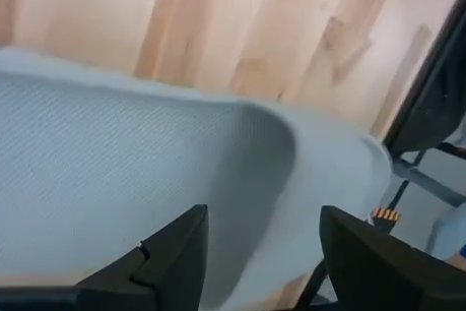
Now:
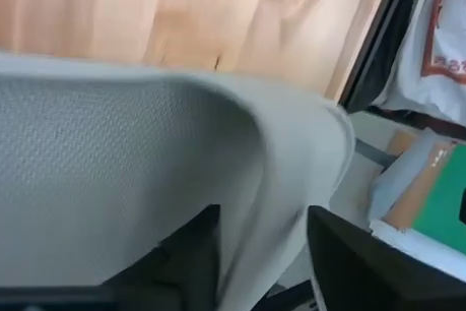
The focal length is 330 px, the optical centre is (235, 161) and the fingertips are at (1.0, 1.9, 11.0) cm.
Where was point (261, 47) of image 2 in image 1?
[315, 86]
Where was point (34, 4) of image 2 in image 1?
[166, 57]
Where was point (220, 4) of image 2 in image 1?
[285, 54]
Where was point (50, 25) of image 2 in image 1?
[173, 71]
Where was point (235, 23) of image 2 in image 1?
[295, 68]
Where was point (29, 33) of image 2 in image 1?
[161, 75]
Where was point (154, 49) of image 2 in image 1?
[235, 84]
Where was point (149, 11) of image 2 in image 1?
[235, 59]
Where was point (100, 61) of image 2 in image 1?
[194, 89]
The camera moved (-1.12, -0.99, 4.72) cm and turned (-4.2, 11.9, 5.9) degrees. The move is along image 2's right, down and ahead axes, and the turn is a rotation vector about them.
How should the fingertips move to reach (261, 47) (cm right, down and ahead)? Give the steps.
Same point in image 1: (315, 86)
Lens distortion: small
Corrected for the turn = (315, 86) rotated by (4.2, -11.9, -5.9) degrees = (237, 58)
Parallax in x = 237 - 261 = -24 px
Pixels from centre = 237 - 235 = 2 px
Depth = (focal length × move right - pixels from centre × move ahead) / parallax = (330 × (-1.12) - 2 × 4.72) / (-24) = (-369.6 - 9.44) / (-24) = -379.04 / (-24) = 15.8 cm
Right of the camera = (x - centre x) × depth / focal length = (261 - 235) × 15.8 / 330 = 1.2 cm
Down from the camera = (y - centre y) × depth / focal length = (47 - 161) × 15.8 / 330 = -5.5 cm
From the fingertips = (right, down, depth) - fingertips = (1.2, -5.5, 15.8) - (1.0, 1.9, 11.0) = (0.2, -7.4, 4.8) cm
If I closed now, would that point be between the fingertips? no
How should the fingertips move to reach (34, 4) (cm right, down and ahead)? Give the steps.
Same point in image 1: (166, 57)
Lens distortion: small
Corrected for the turn = (166, 57) rotated by (4.2, -11.9, -5.9) degrees = (74, 33)
Parallax in x = 74 - 34 = 40 px
Pixels from centre = 74 - 235 = -161 px
Depth = (focal length × move right - pixels from centre × move ahead) / parallax = (330 × (-1.12) - (-161) × 4.72) / 40 = (-369.6 - (-759.92)) / 40 = 390.32 / 40 = 9.8 cm
Right of the camera = (x - centre x) × depth / focal length = (34 - 235) × 9.8 / 330 = -6.0 cm
Down from the camera = (y - centre y) × depth / focal length = (4 - 161) × 9.8 / 330 = -4.7 cm
From the fingertips = (right, down, depth) - fingertips = (-6.0, -4.7, 9.8) - (1.0, 1.9, 11.0) = (-7.0, -6.6, -1.2) cm
If I closed now, would that point be between the fingertips? no
